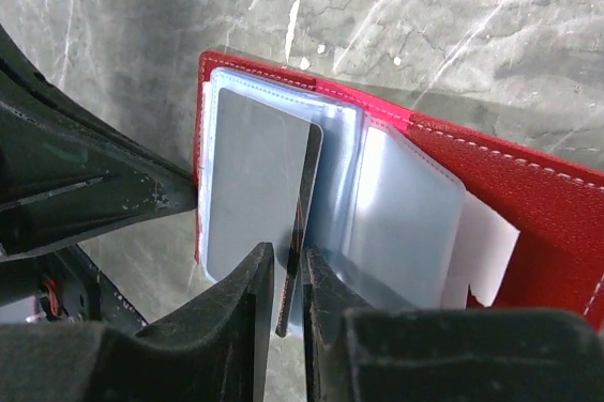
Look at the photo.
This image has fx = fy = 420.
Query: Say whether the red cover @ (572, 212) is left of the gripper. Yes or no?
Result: no
